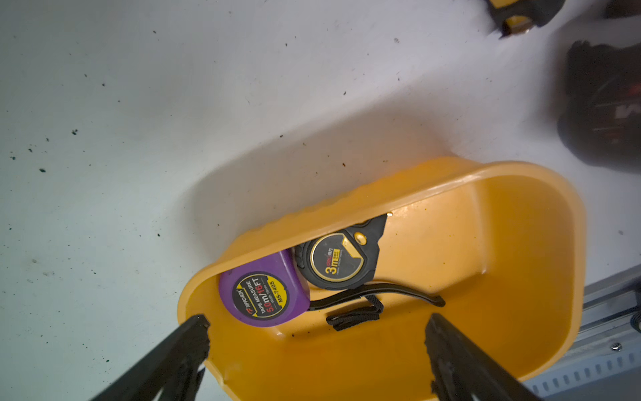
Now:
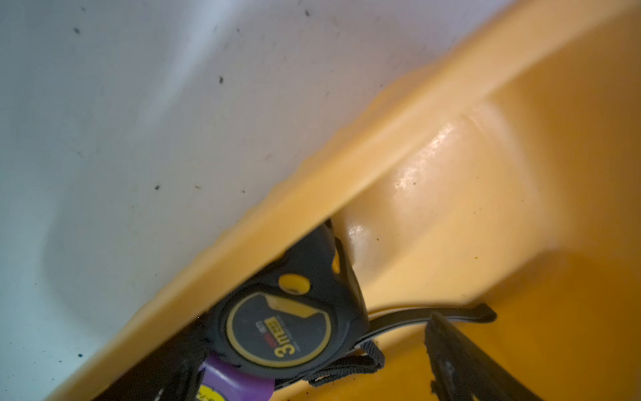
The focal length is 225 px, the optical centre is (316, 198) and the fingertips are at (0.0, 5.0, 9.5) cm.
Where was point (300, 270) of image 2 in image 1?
[365, 233]
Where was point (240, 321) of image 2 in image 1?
[323, 244]
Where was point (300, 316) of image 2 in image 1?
[351, 255]
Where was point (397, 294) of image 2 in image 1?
[394, 273]
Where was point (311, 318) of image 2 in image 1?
[355, 259]
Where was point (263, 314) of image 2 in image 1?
[336, 245]
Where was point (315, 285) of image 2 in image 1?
[367, 243]
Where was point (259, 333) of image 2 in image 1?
[326, 255]
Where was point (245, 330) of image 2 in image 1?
[321, 250]
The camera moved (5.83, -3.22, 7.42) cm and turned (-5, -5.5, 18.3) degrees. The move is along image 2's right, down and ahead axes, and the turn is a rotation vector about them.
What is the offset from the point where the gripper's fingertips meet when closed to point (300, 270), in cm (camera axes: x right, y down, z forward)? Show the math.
Match in image 1: (365, 233)
Lens distortion: small
Corrected for the turn = (365, 233) rotated by (5, 5.5, -18.3) degrees = (393, 193)
Shift in x = 393 - 300 = 93 px
Pixels from centre = 393 - 316 = 77 px
Depth = (focal length * move right - pixels from centre * move ahead) / shift = (225 * 5.83 - 77 * 7.42) / 93 = (1311.75 - 571.34) / 93 = 740.41 / 93 = 8.0 cm
Right of the camera = (x - centre x) * depth / focal length = (300 - 316) * 8.0 / 225 = -0.6 cm
Down from the camera = (y - centre y) * depth / focal length = (270 - 198) * 8.0 / 225 = 2.6 cm
Offset = (right, down, depth) - fingertips = (-0.6, 2.6, 8.0) - (0.0, 5.0, 9.5) = (-0.6, -2.4, -1.5) cm
Is that point where the fingertips would close? no
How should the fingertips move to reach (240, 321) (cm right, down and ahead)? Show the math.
Match in image 1: (323, 244)
Lens distortion: small
Corrected for the turn = (323, 244) rotated by (5, 5.5, -18.3) degrees = (355, 217)
Shift in x = 355 - 240 = 115 px
Pixels from centre = 355 - 316 = 39 px
Depth = (focal length * move right - pixels from centre * move ahead) / shift = (225 * 5.83 - 39 * 7.42) / 115 = (1311.75 - 289.38) / 115 = 1022.37 / 115 = 8.9 cm
Right of the camera ≈ -3.0 cm
Down from the camera ≈ 4.6 cm
Offset = (right, down, depth) - fingertips = (-3.0, 4.6, 8.9) - (0.0, 5.0, 9.5) = (-3.0, -0.4, -0.6) cm
Is that point where the fingertips would close? maybe
